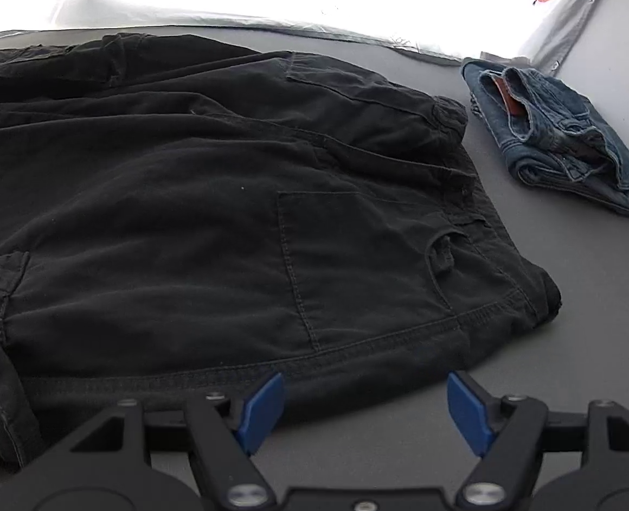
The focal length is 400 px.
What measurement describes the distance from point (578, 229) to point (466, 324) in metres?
0.28

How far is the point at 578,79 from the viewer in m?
0.60

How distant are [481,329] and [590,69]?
0.66 m

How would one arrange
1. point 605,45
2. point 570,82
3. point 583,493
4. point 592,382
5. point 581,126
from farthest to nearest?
point 570,82
point 605,45
point 581,126
point 592,382
point 583,493

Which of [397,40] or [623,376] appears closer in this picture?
[623,376]

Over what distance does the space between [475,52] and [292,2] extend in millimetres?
387

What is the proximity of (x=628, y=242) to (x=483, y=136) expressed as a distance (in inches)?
10.26

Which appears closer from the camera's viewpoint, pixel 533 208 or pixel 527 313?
pixel 527 313

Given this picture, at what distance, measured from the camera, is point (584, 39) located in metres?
0.57

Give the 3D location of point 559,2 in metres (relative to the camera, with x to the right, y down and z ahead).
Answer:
(0.465, -0.526, 0.572)

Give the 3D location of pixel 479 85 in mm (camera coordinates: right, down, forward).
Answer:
(219, -239, 483)

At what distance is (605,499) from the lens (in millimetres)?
41

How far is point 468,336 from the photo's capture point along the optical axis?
0.846 ft

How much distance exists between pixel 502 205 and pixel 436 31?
431 millimetres

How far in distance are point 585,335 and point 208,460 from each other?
362mm

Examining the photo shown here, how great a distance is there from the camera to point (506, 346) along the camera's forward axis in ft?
0.92

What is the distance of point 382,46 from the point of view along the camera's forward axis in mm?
639

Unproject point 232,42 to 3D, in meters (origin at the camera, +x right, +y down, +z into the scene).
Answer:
(-0.127, -0.308, 0.513)

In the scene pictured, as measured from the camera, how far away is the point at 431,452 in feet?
0.69

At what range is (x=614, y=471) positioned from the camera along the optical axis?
0.150ft

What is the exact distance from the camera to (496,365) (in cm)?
26.5

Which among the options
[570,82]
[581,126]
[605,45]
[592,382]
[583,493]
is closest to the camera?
[583,493]

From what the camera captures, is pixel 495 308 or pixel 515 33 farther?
pixel 515 33
